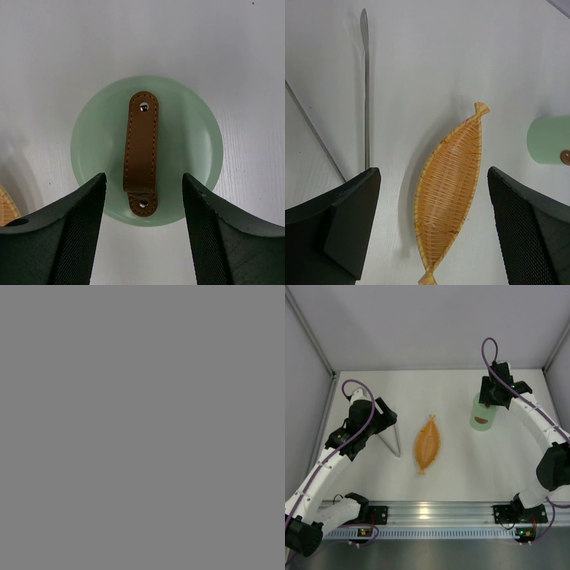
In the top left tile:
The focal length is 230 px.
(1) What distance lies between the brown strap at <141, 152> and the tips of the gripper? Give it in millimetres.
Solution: 16 mm
